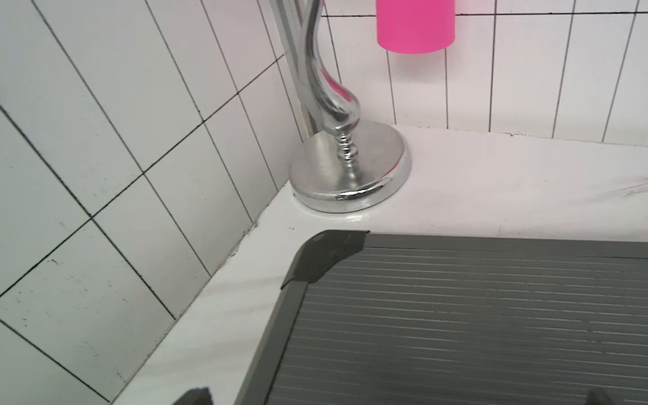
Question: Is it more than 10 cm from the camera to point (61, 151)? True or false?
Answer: True

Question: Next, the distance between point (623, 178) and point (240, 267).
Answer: Approx. 39.7 cm

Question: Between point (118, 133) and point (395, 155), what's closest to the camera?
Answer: Point (118, 133)

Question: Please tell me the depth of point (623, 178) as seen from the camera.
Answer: Approx. 34.7 cm

